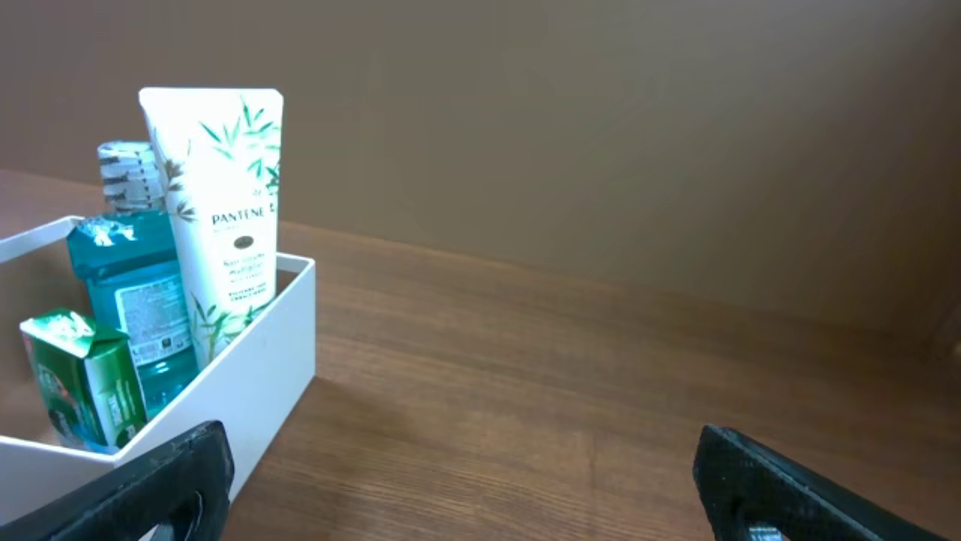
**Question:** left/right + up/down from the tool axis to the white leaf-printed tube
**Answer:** The move is 0.144 metres to the left and 0.033 metres up.

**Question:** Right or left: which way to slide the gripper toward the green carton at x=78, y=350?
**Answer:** That's left.

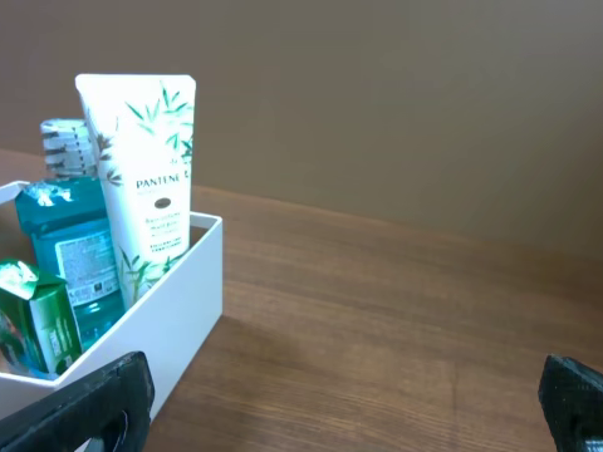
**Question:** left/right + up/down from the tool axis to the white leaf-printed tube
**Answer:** The move is 0.143 metres to the left and 0.032 metres up.

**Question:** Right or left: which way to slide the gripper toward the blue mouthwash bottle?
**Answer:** That's left.

